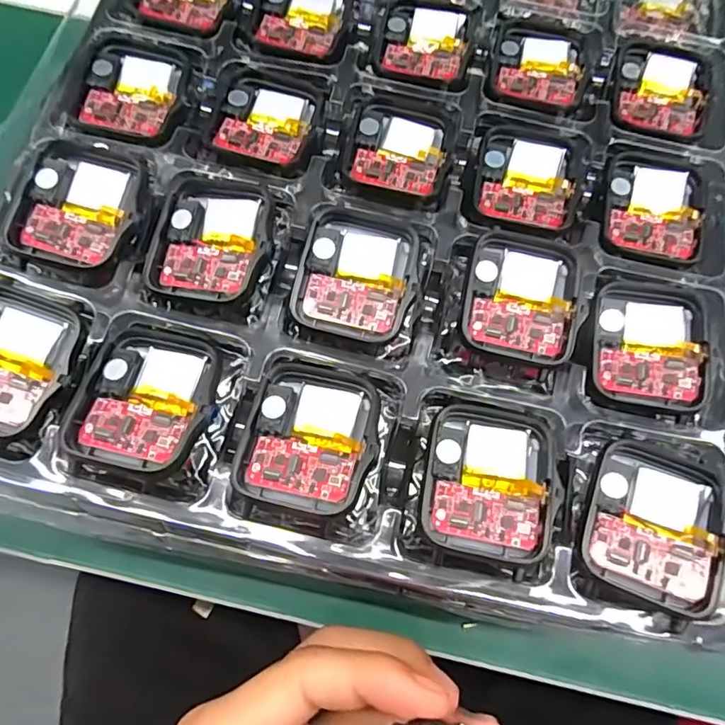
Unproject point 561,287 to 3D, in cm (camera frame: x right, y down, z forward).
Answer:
(6.7, -2.5, 17.8)

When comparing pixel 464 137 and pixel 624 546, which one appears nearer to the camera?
pixel 624 546

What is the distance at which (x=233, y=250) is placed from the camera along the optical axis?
0.561 feet

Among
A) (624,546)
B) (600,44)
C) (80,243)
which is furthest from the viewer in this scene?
(600,44)

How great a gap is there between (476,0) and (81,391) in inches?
8.88

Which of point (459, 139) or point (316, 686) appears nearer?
point (316, 686)

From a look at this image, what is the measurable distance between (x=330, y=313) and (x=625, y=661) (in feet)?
0.621

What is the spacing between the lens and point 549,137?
0.199 metres

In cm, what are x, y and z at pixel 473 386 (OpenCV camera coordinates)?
(3.7, 0.8, 17.4)

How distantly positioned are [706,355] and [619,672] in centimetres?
13.8

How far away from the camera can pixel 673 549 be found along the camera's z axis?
0.145 m

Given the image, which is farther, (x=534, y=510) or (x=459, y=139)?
(x=459, y=139)

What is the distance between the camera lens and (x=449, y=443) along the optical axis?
157mm

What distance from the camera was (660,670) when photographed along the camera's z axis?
0.217 meters

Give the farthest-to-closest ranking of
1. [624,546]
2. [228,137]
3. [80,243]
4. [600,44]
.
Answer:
[600,44] > [228,137] > [80,243] > [624,546]

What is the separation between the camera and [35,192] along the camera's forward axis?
0.173m

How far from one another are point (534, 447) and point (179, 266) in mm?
128

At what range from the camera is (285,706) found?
159 mm

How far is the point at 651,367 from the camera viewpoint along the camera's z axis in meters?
0.171

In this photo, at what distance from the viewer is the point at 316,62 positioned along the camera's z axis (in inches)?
8.20

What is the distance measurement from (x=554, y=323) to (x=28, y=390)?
16.3 centimetres

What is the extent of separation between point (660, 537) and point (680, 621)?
0.070 ft

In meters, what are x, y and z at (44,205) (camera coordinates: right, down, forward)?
(-0.106, -0.052, 0.175)
